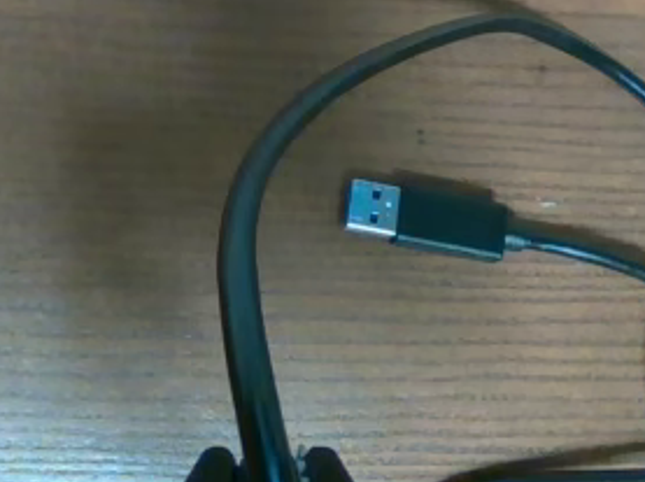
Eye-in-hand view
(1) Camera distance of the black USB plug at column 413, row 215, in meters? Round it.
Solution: 0.18 m
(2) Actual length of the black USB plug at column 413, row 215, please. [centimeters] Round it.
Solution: 4 cm
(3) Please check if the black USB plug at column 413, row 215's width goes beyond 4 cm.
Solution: No
